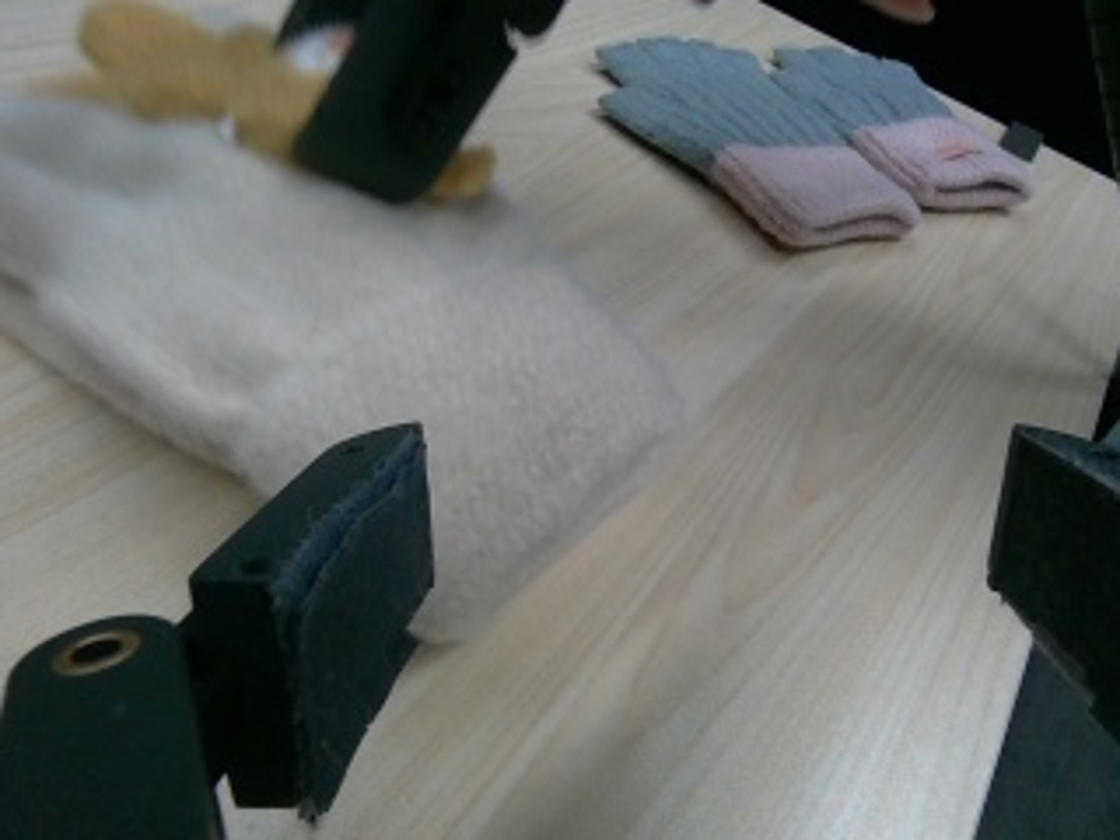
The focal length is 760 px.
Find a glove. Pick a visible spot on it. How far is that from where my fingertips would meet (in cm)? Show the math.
Where the fingertips would meet: at (712, 470), depth ≈ 11.4 cm
Glove: at (285, 313), depth ≈ 13.7 cm
Forward = object depth - fingertip depth = 13.7 - 11.4 = 2.3 cm
Right of the fingertips ≈ -7.5 cm
Down from the fingertips ≈ -2.7 cm
Distance = √(forward² + right² + down²) = √(2.3² + (-7.5)² + (-2.7)²) = 8.3 cm
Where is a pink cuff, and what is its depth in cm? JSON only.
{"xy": [932, 152], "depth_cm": 34.8}
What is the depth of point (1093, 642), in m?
0.081
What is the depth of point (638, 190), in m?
0.294
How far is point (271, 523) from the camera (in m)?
0.070
